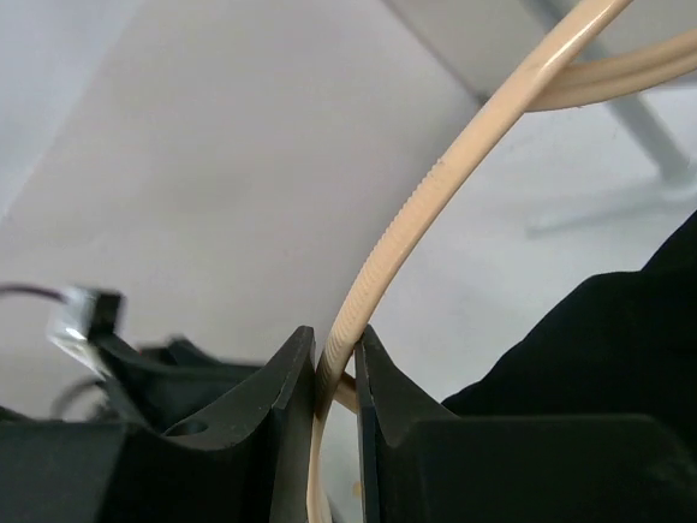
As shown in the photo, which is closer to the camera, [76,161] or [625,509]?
[625,509]

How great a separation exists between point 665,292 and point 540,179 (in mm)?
528

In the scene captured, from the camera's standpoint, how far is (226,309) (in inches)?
31.83

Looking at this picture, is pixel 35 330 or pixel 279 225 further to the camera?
pixel 279 225

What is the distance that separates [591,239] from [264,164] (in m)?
0.50

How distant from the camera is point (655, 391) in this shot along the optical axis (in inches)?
6.52

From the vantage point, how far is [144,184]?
71.4 centimetres

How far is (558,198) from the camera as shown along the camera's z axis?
2.034 ft

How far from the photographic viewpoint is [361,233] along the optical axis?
88.8 cm

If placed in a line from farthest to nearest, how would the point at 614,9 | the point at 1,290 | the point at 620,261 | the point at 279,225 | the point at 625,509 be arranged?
the point at 279,225 → the point at 1,290 → the point at 620,261 → the point at 614,9 → the point at 625,509

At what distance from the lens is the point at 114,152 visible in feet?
2.26

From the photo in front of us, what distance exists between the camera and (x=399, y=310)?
0.77m

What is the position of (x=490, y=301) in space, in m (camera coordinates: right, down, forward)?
(0.189, 0.053, 0.627)

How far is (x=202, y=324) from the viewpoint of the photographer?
2.608 feet

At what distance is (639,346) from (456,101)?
2.695 feet

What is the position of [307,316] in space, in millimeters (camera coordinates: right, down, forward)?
(-76, 102, 876)

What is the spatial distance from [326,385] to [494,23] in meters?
0.72

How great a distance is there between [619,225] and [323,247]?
1.582 feet

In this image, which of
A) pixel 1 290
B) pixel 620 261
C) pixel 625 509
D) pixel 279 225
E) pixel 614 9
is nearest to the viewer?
pixel 625 509

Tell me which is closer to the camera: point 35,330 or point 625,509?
point 625,509

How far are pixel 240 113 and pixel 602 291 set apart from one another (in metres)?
0.67

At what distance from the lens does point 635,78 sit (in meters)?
0.11

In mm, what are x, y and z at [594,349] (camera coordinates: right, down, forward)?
(94, 34, 180)
